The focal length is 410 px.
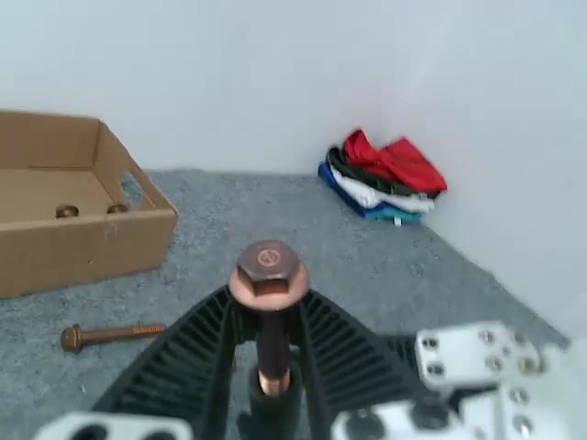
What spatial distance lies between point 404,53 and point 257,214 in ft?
1.307

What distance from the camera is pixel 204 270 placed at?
423mm

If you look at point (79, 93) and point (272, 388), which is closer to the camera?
point (272, 388)

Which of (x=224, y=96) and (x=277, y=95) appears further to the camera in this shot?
(x=277, y=95)

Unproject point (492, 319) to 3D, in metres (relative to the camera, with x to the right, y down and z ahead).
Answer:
(0.274, 0.136, 0.568)

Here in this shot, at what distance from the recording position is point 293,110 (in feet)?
2.120

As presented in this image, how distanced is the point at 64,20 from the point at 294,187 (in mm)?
383

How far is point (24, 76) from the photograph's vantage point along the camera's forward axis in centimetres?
41.6

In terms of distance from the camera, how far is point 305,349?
9.4cm

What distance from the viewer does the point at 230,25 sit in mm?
508

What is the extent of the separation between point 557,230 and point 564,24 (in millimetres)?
292

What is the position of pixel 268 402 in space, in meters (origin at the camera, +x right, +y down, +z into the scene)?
(-0.008, 0.065, 0.146)

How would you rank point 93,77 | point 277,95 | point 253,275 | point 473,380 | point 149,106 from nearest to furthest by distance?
point 253,275 → point 473,380 → point 93,77 → point 149,106 → point 277,95

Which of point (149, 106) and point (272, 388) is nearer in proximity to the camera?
point (272, 388)

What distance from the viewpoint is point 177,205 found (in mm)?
503

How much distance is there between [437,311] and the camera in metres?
0.529

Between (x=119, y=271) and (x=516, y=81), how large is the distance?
2.021 ft

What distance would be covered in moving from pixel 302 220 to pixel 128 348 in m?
0.325

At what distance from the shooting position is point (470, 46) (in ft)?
2.234

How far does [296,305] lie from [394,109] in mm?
743

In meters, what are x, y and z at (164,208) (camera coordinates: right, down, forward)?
(-0.119, -0.011, 0.387)

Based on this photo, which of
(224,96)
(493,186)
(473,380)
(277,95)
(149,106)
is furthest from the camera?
(493,186)

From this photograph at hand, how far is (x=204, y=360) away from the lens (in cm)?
9.1
